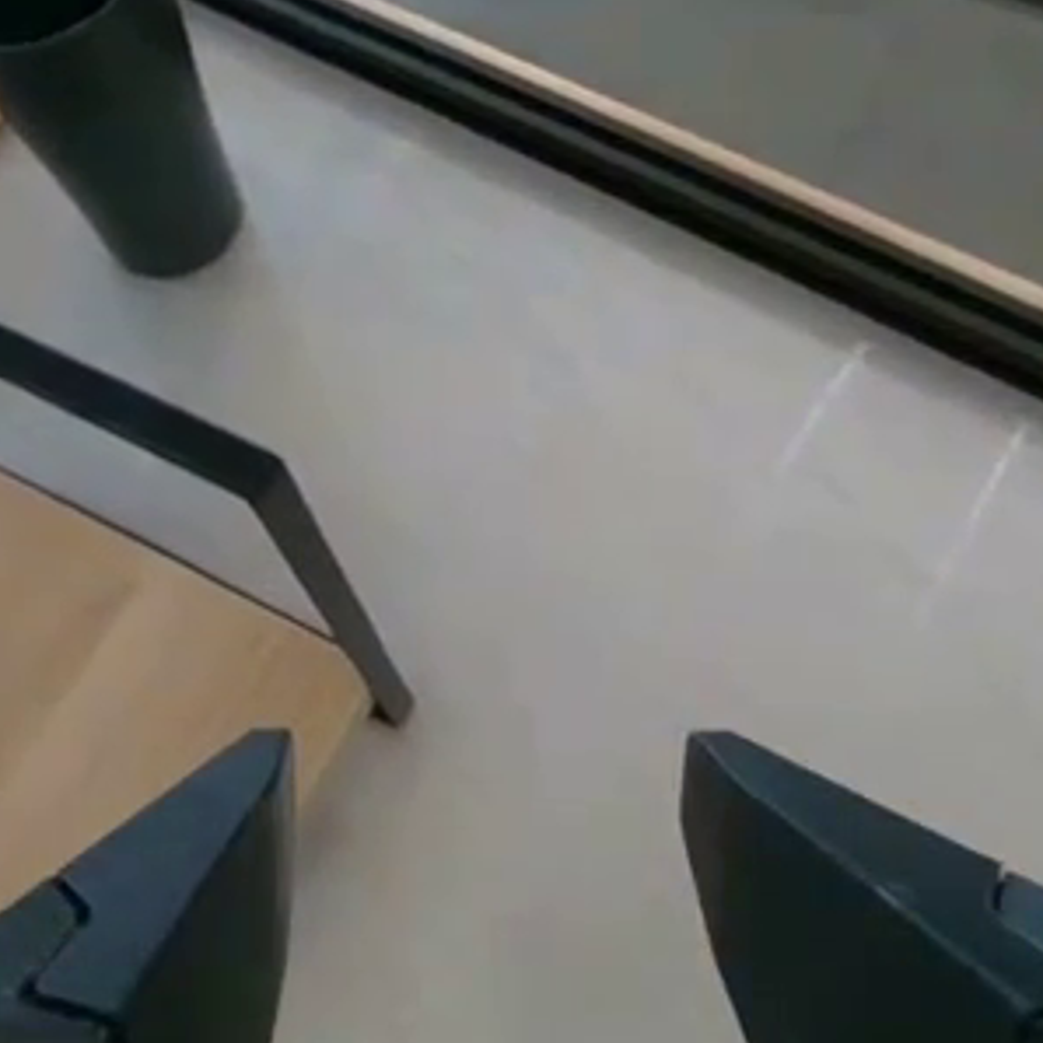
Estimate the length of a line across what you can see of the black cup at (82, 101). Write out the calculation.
True size ≈ 6.7 cm
Endpoints: (27, 143), (184, 26)
Size in pixels = √((184 - 27)² + (143 - 26)²) = 196 px
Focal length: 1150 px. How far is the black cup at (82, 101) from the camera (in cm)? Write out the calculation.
Depth = focal length · true size / size in pixels = 1150 · 6.7 / 196 = 39.3 cm
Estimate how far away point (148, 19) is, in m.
0.364
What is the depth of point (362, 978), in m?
0.357
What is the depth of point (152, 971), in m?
0.062
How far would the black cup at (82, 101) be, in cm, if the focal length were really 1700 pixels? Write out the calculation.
Depth = focal length · true size / size in pixels = 1700 · 6.7 / 196 = 58.1 cm
